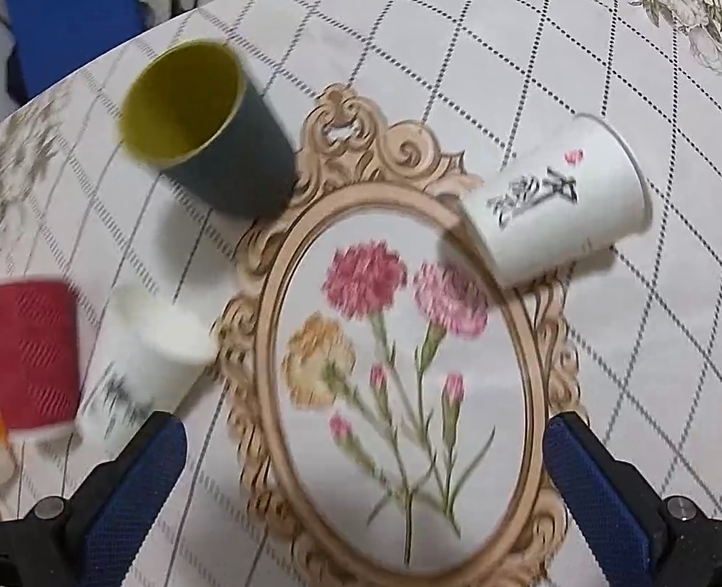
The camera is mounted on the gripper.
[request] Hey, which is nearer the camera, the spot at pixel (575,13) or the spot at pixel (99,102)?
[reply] the spot at pixel (575,13)
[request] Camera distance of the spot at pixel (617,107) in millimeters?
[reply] 248 mm
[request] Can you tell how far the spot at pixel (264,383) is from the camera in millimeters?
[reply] 259 mm
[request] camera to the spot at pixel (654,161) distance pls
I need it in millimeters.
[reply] 239 mm
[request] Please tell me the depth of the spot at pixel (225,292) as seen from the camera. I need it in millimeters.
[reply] 271 mm
